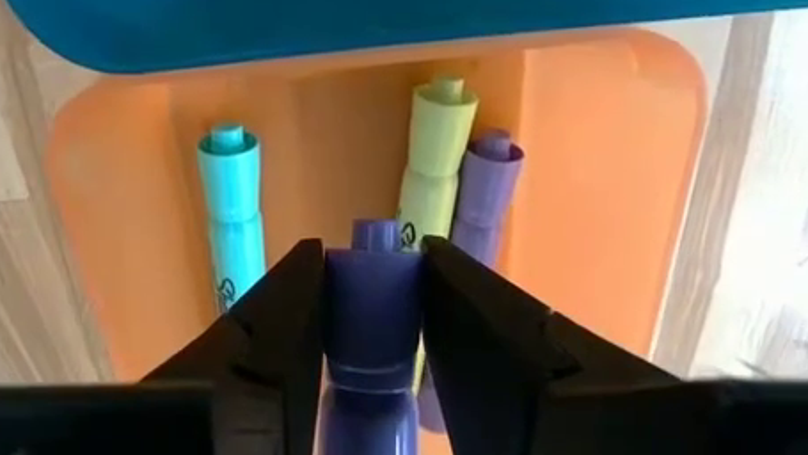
Do you know how far the fingertips are from the orange tray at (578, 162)? Tell me briefly.
Answer: Around 4 inches, I'd say.
Do you know how far the fingertips are from the teal marker at (229, 215)? Tell me briefly.
Answer: Around 3 inches, I'd say.
Do you know how far the fingertips are from the yellow-green marker at (435, 171)? Tell me briefly.
Answer: Around 3 inches, I'd say.
Do you know how far the fingertips are from the lilac marker at (489, 207)? Tell me briefly.
Answer: Around 3 inches, I'd say.
